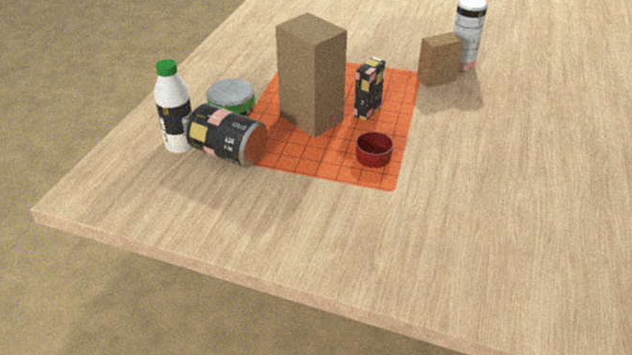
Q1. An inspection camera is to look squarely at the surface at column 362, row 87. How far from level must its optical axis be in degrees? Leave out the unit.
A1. 0

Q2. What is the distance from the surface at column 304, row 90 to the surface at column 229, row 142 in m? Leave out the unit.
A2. 0.149

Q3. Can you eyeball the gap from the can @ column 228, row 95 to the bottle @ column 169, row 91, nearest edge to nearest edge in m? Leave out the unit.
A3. 0.058

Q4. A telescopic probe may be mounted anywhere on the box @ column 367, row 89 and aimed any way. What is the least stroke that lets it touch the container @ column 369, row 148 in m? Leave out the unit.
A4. 0.065

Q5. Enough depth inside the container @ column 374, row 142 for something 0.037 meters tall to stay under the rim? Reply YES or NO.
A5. NO

